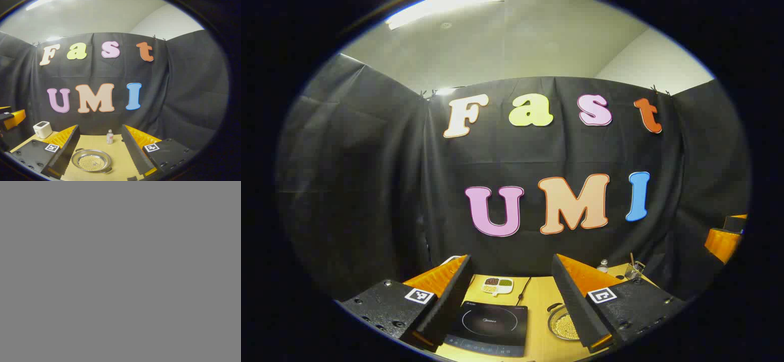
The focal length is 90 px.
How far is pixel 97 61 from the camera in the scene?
2.461 ft

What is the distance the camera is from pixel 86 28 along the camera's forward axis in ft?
4.756

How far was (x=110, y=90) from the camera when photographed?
792mm

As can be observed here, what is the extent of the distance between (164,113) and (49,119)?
1.351 metres

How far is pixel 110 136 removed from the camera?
658 mm

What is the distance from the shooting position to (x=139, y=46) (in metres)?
0.842

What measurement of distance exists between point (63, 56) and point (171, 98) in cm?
127.2

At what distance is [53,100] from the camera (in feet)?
2.219

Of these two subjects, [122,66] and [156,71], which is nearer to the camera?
[122,66]

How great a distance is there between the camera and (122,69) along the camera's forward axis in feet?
2.646

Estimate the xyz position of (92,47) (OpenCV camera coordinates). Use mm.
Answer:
(-257, -494, 729)

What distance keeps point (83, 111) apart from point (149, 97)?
70.5 centimetres

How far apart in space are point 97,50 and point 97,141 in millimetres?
1040

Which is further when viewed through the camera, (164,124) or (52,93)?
(164,124)

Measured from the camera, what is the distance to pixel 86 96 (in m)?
0.746

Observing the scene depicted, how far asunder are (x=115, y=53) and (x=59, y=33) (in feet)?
6.434

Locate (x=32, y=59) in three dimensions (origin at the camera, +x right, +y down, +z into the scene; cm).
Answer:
(-106.9, -47.2, 56.9)

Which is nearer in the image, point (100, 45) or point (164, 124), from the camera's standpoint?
point (100, 45)

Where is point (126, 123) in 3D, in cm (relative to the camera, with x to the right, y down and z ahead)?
(7.5, 39.1, 86.2)

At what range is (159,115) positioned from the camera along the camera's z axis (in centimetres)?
95.0

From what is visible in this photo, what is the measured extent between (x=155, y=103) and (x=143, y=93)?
0.701ft
